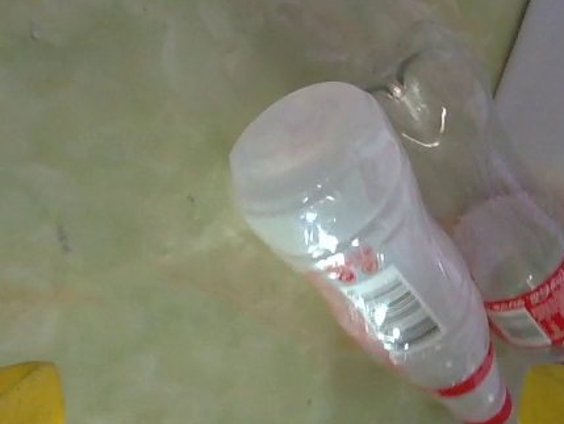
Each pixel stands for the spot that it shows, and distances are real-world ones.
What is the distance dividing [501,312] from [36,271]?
0.644 feet

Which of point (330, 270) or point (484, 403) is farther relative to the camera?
point (484, 403)

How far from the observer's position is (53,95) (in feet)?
0.509

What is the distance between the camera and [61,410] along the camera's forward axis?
0.309 feet

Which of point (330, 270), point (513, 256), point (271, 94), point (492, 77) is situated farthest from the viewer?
point (492, 77)

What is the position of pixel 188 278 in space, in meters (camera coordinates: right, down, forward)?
(-0.033, 0.024, 0.186)

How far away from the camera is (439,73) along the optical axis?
0.186 metres

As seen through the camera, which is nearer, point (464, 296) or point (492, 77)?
point (464, 296)

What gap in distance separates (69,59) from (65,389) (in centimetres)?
10.2

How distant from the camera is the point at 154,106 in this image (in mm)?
174

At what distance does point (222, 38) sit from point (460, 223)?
140 mm

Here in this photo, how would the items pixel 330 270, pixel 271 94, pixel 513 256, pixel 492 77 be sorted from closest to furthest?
pixel 330 270 < pixel 271 94 < pixel 513 256 < pixel 492 77

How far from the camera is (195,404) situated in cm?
19.0

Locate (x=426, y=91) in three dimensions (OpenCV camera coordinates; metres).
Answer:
(0.053, -0.044, 0.187)

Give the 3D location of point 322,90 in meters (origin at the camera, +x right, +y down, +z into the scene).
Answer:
(0.013, -0.038, 0.160)

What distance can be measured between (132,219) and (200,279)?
0.034 m

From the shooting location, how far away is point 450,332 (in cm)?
19.1

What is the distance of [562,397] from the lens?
0.081 meters

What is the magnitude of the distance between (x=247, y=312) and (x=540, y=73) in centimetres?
20.3

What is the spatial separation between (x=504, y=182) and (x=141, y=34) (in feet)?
0.577

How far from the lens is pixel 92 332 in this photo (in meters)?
0.167

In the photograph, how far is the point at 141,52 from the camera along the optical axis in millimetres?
170

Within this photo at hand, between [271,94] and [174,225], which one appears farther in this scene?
[271,94]
